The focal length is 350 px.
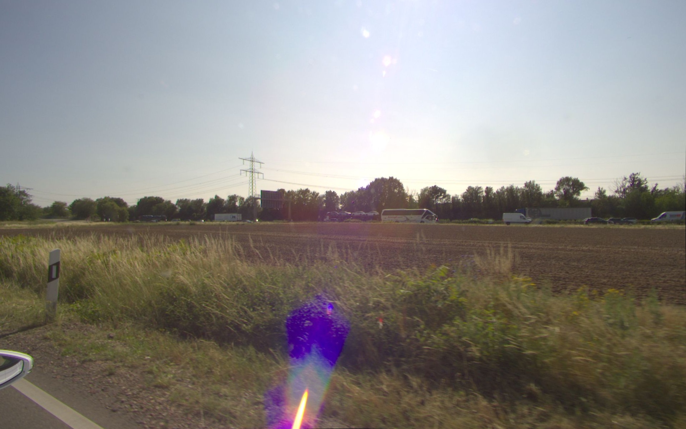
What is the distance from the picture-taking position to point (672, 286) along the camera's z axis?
27.6ft

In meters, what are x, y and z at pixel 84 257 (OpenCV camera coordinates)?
(-6.04, 0.82, 8.18)

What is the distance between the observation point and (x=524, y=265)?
1250 cm

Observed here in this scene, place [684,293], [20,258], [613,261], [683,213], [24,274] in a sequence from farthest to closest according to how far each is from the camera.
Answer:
[683,213]
[613,261]
[20,258]
[24,274]
[684,293]

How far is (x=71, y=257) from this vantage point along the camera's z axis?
8.36 m

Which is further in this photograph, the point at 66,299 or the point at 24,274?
the point at 24,274

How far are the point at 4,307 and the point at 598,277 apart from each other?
13459 millimetres

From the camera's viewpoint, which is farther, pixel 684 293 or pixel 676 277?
pixel 676 277

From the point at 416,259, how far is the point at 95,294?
1048 cm

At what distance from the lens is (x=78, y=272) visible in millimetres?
8045

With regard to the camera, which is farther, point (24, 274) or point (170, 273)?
point (24, 274)

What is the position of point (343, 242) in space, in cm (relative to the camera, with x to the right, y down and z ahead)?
(-2, 134, 2237)

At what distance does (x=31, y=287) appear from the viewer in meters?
8.39

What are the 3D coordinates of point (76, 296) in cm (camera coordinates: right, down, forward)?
(-558, 152, 735)

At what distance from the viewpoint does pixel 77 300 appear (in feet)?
23.6

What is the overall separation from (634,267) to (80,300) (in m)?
15.8

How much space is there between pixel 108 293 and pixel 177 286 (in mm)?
1380

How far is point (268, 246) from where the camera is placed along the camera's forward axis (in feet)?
63.5

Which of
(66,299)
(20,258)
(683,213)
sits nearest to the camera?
(66,299)

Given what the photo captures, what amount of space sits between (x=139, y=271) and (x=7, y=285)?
4.73m

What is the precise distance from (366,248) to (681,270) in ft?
39.5

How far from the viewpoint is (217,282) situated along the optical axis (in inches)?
234

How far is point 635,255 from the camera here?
16.5 metres
